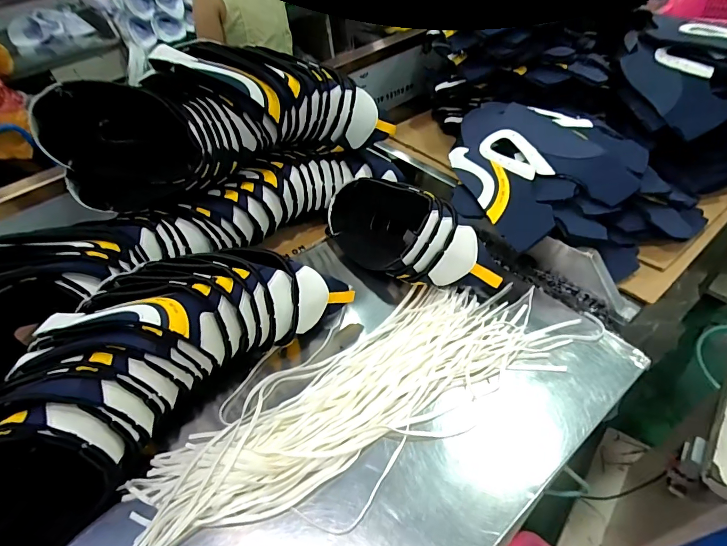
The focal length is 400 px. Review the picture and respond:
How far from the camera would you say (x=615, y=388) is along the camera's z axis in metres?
0.481

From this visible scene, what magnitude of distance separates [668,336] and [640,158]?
0.883 metres

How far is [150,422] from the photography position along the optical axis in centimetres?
46.7

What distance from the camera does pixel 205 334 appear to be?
47.4cm

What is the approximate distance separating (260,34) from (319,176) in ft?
4.204

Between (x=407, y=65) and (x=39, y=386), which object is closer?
(x=39, y=386)

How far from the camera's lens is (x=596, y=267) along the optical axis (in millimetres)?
532

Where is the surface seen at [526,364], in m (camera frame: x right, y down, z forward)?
(0.211, 0.119, 0.511)

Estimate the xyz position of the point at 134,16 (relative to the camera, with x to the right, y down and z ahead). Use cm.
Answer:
(-123.0, -137.5, 212.3)

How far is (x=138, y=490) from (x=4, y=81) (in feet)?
7.072

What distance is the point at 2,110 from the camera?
5.490ft

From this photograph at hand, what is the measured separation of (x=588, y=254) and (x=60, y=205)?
0.762 metres

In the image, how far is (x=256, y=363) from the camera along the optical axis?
1.829 ft

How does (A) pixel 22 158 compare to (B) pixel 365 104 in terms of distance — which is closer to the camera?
(B) pixel 365 104

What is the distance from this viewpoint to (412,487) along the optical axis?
433 mm

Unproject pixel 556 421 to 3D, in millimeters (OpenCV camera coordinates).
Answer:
(228, 175, 467)

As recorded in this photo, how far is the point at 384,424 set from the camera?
47.7 centimetres

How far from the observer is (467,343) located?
53.5 centimetres

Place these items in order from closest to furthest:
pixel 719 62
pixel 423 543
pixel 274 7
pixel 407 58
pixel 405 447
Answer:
1. pixel 423 543
2. pixel 405 447
3. pixel 719 62
4. pixel 407 58
5. pixel 274 7

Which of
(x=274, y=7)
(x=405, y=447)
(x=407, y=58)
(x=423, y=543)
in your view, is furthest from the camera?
(x=274, y=7)

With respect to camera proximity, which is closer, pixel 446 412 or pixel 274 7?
pixel 446 412

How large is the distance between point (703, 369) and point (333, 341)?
1026mm

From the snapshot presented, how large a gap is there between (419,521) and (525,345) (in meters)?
0.254
